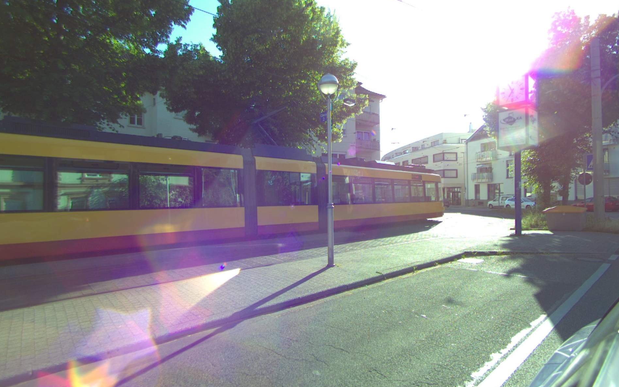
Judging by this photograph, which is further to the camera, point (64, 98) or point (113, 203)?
point (64, 98)

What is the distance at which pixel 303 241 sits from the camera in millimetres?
10790

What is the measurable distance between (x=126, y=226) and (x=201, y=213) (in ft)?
6.86

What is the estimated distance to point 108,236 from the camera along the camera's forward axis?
832 cm

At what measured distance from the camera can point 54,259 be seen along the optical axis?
8.29 meters

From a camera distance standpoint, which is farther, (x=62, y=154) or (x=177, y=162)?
(x=177, y=162)

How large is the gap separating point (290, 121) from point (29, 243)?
470 inches

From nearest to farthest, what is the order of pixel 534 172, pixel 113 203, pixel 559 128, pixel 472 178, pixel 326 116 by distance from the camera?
pixel 326 116, pixel 113 203, pixel 559 128, pixel 534 172, pixel 472 178

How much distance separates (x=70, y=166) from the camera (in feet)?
31.7

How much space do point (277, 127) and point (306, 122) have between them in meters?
2.61

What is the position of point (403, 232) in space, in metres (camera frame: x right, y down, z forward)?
(3.87, 1.57, 13.57)

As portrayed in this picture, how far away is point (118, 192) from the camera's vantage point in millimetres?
8526

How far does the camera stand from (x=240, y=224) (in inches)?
428

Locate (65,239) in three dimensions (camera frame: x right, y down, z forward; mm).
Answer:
(-5876, 1055, 7741)

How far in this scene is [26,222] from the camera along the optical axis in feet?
23.8

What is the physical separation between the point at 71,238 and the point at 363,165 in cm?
1165

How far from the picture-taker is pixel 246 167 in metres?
11.3

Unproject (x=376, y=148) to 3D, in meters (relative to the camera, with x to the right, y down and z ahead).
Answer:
(7.70, -5.05, 37.63)

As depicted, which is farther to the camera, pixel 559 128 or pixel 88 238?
pixel 559 128

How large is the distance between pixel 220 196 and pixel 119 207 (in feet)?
10.1

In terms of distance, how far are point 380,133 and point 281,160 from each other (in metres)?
29.4

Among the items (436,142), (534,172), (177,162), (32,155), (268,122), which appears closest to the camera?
(32,155)

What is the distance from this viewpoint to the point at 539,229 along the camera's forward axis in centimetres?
1353
